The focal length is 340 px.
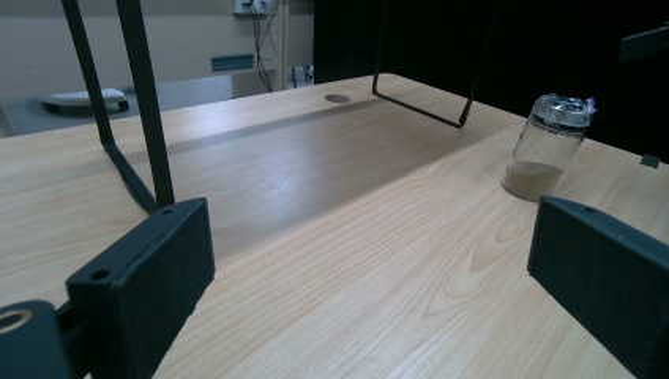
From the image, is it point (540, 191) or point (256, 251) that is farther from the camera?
point (540, 191)

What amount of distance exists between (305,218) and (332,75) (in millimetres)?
1472

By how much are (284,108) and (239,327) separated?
1.656ft

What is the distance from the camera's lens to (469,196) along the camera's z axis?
46.3 centimetres

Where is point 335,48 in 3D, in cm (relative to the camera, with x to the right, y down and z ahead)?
(0.5, -69.0, 165.9)

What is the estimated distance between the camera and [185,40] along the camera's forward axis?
5.081 ft

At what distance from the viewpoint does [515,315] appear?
29.8 cm

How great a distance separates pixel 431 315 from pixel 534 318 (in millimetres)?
91

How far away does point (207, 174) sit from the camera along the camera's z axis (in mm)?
455

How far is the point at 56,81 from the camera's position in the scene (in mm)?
1339

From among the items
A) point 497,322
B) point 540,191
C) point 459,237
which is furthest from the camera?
point 540,191

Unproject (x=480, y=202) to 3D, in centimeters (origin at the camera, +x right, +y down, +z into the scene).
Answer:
(19.2, 1.6, 45.0)

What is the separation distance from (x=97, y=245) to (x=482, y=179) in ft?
1.598

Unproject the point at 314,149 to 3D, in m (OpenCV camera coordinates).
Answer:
(-0.031, -0.066, 0.546)

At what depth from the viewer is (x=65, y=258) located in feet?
1.020

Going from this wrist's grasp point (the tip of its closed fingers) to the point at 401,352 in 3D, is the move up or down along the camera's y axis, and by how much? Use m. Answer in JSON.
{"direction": "down", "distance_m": 0.116}

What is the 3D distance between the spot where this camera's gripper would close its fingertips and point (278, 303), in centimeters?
20.4

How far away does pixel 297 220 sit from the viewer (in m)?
0.389

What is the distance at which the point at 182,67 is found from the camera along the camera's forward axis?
1.601 metres

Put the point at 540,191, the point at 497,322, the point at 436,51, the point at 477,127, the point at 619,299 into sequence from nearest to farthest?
the point at 619,299
the point at 497,322
the point at 540,191
the point at 477,127
the point at 436,51

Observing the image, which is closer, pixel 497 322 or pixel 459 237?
pixel 497 322

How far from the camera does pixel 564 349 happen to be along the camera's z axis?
272 mm

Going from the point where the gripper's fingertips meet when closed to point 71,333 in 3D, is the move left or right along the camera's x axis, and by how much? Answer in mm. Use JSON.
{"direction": "left", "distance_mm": 52}

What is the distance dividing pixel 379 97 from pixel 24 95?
1.393m

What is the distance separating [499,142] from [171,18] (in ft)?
4.799

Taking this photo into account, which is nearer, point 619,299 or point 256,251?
point 619,299

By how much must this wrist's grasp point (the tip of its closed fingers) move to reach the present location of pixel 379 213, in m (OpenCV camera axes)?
(0.044, 0.020, 0.298)
